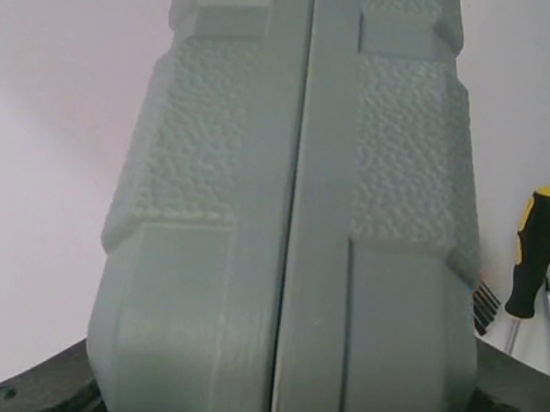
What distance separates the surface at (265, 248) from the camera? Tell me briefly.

6.5 centimeters.

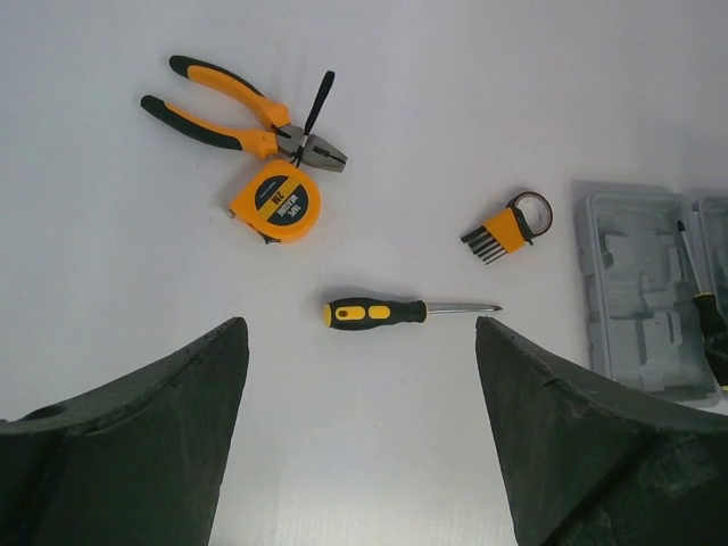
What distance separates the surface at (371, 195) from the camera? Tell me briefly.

37.9 centimeters.

